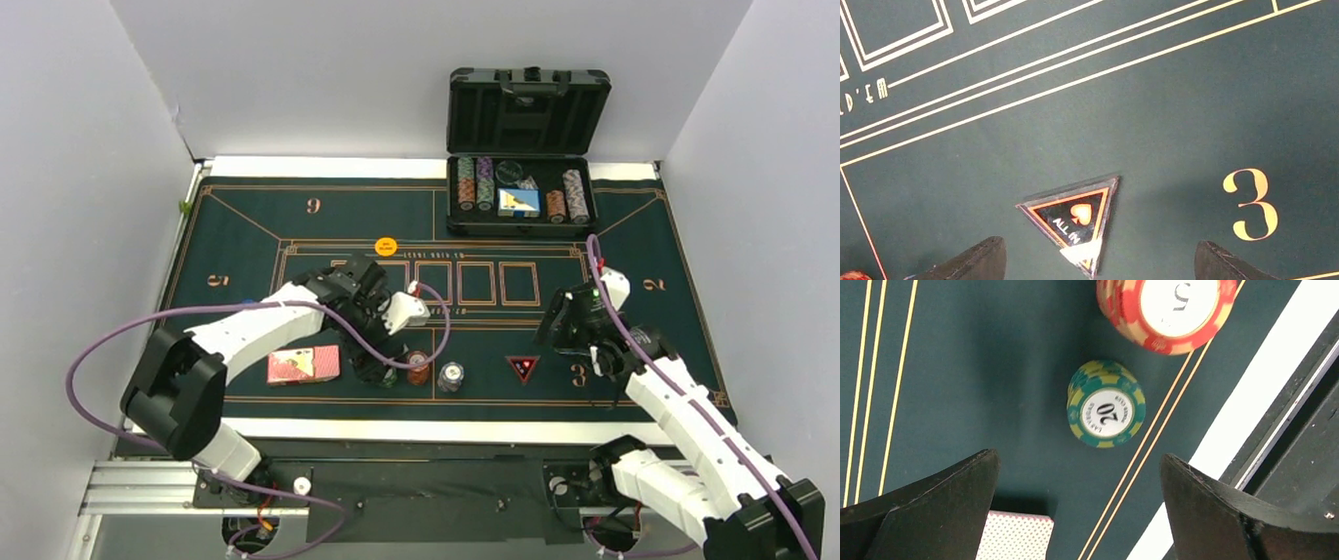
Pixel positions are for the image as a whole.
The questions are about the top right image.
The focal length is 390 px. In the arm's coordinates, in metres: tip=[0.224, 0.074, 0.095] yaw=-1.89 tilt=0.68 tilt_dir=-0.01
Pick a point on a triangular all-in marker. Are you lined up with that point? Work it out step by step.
Triangular all-in marker: pixel (1074, 219)
Where the gripper would land, going straight down: (1139, 194)
Error right in the image ≈ -0.041 m
Error up in the image ≈ -0.018 m
Image right, in the arm's axes = (cos(yaw), sin(yaw)) = (cos(-1.89), sin(-1.89)) = (-0.314, -0.949)
Image up, in the arm's axes = (-sin(yaw), cos(yaw)) = (0.949, -0.314)
Move = error right × image right + error up × image up = -0.041 × (-0.314, -0.949) + (-0.018) × (0.949, -0.314) = (-0.004, 0.045) m
New position = tip + move = (0.224, 0.074) + (-0.004, 0.045) = (0.220, 0.119) m
Length of the move = √((-0.004)² + 0.045²) = 0.045 m
Lined up (within 0.02 m)? 0.045 ≥ 0.02, so no
